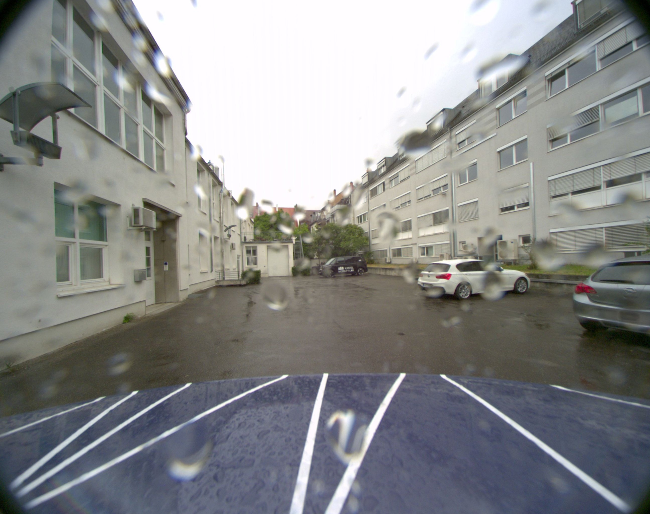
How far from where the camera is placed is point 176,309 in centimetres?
843

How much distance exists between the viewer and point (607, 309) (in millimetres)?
3871

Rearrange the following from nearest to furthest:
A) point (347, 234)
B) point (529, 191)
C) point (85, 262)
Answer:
point (85, 262), point (529, 191), point (347, 234)

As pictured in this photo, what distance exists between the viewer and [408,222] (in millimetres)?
26274

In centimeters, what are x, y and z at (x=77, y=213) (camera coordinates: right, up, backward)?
(-580, 106, -531)

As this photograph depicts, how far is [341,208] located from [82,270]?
1534 inches

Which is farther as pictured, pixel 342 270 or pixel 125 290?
pixel 342 270

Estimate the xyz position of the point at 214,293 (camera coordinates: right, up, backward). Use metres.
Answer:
(-6.19, -1.85, -12.64)

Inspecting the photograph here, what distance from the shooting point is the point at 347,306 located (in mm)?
8161

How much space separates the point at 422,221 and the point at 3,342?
2587cm

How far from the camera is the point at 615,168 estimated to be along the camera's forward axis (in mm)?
10911

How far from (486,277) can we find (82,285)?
1204 cm

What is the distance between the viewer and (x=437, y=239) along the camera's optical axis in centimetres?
2187

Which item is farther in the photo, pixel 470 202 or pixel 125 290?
pixel 470 202

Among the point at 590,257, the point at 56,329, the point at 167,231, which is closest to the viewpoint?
the point at 56,329

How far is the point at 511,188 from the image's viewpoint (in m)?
15.4

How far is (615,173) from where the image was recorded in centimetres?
1093

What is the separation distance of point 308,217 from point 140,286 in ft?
221

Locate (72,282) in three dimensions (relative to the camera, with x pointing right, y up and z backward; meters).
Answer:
(-5.48, -0.50, -4.94)

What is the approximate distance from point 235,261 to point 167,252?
45.2ft

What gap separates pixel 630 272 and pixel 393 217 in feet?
84.6

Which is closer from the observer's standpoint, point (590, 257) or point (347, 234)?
point (590, 257)

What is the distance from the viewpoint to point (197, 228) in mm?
12849
